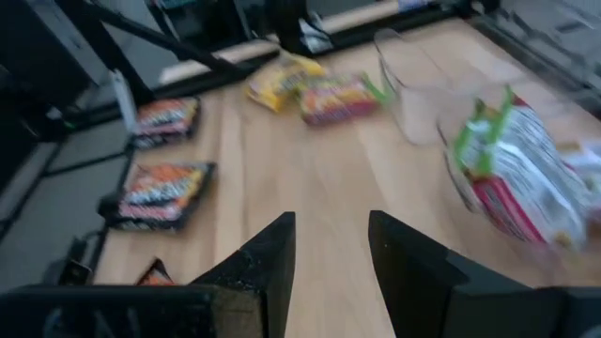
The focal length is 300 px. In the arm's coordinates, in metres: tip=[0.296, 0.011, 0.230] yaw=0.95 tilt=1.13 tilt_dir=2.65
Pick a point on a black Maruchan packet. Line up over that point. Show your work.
Black Maruchan packet: pixel (153, 206)
Going straight down, the gripper lands: below the image
Offset right in the image: about -0.290 m
Offset up in the image: about 0.202 m
Image right, in the arm's axes = (cos(yaw), sin(yaw)) = (cos(0.95), sin(0.95)) = (0.582, 0.813)
Image up, in the arm's axes = (-sin(yaw), cos(yaw)) = (-0.813, 0.582)
Move = offset right * image right + offset up * image up = -0.290 * (0.582, 0.813) + 0.202 * (-0.813, 0.582) = (-0.333, -0.118) m
Goal = tip + move = (0.296, 0.011) + (-0.333, -0.118) = (-0.037, -0.107) m
Distance to move = sqrt((-0.333)^2 + (-0.118)^2) = 0.353 m
Already lined up (within 0.02 m)? 0.353 >= 0.02, so no
